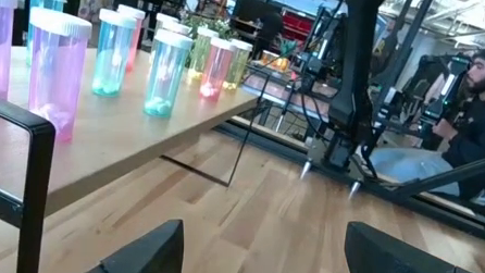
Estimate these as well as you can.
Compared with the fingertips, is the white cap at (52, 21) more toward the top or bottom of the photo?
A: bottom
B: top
B
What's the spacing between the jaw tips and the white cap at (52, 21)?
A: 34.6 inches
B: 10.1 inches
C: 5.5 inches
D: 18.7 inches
C
